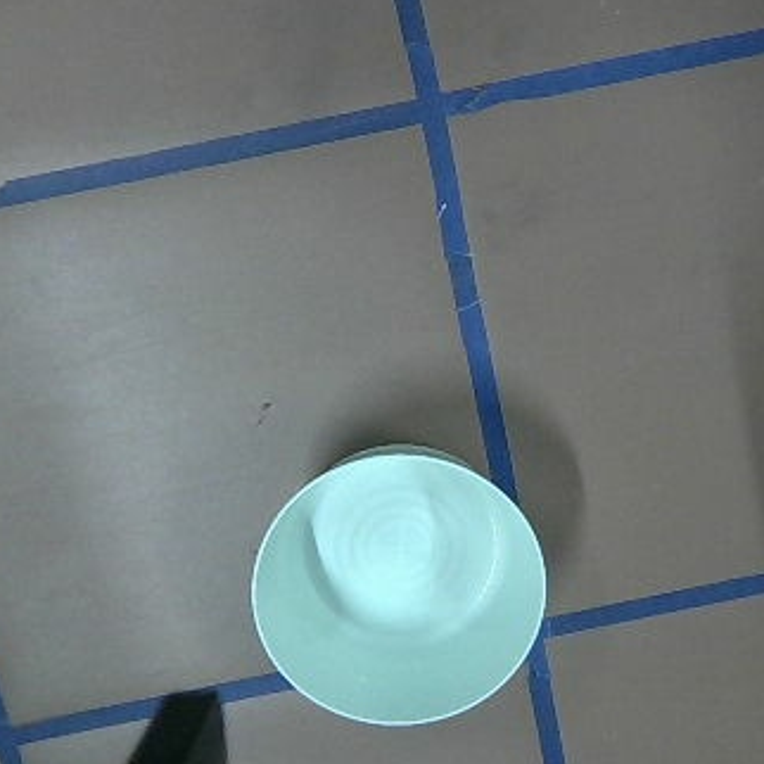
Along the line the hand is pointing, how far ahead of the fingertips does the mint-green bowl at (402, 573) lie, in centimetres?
Something like 31.8cm.

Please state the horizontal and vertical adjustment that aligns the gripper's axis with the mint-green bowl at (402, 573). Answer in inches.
It's 1.7in to the left and 3.6in down in the gripper's frame.

